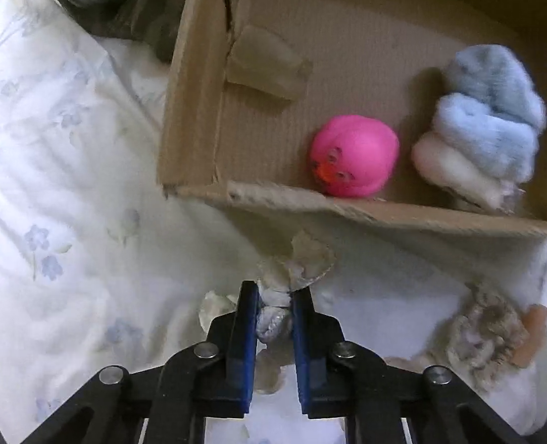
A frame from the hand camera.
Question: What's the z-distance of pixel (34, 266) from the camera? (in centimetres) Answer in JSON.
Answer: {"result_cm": 13.5}

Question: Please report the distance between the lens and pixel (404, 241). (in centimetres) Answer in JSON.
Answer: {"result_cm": 16.4}

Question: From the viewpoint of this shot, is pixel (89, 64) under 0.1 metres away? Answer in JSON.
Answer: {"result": false}

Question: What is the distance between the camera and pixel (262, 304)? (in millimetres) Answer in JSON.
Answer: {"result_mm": 114}

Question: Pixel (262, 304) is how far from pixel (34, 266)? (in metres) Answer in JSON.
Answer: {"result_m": 0.131}

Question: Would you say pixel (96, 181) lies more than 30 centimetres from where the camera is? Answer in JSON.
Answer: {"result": false}

